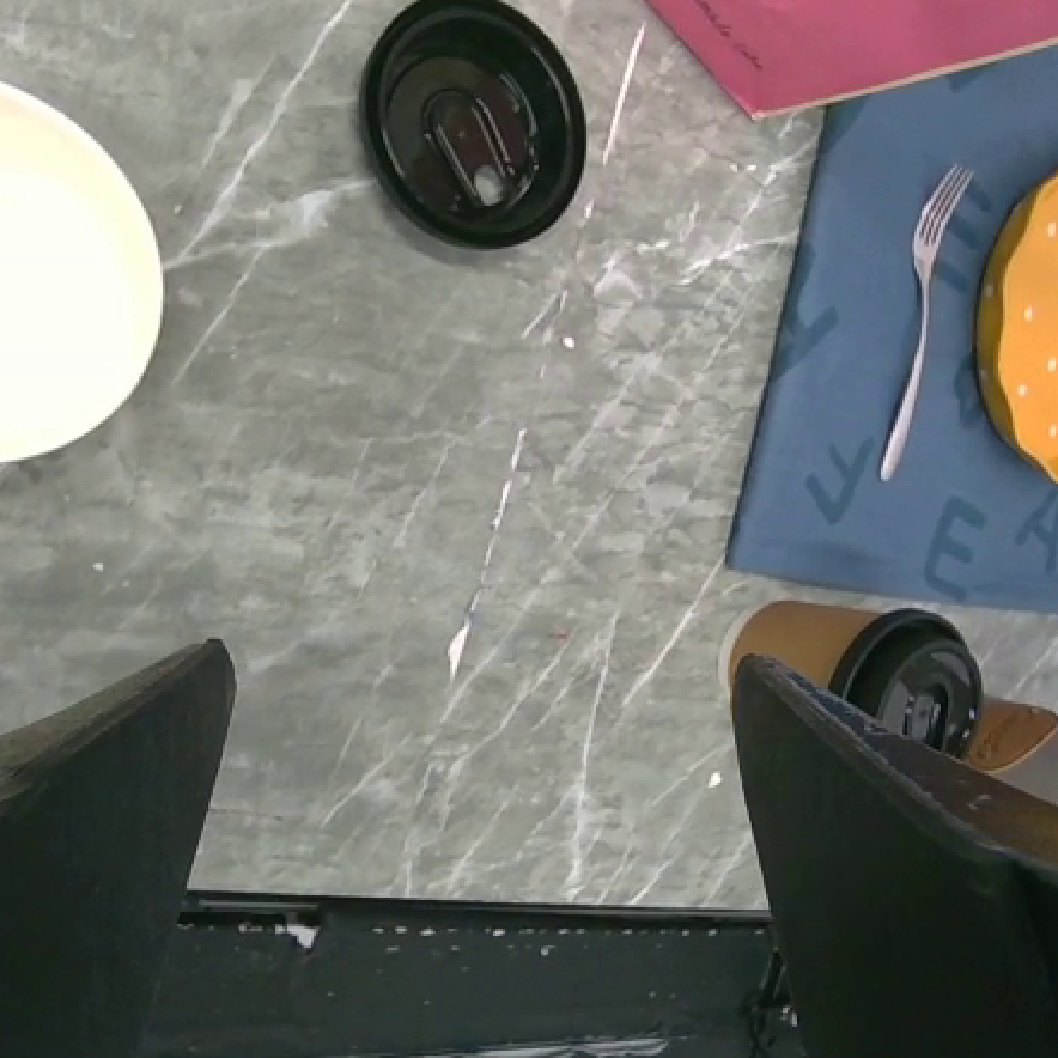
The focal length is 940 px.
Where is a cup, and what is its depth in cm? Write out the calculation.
Location: (898, 666)
Edge pixels: (737, 622), (982, 696)
Span in pixels = sqrt((982 - 737)**2 + (696 - 622)**2) = 256 px
Physical span ~ 11.8 cm
Depth = focal length * physical span / span in pixels = 940 * 11.8 / 256 = 43.3 cm
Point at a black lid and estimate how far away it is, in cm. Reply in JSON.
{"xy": [475, 132], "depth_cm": 36.2}
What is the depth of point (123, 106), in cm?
30.5
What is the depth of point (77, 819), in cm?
9.9
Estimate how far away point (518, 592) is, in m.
0.415
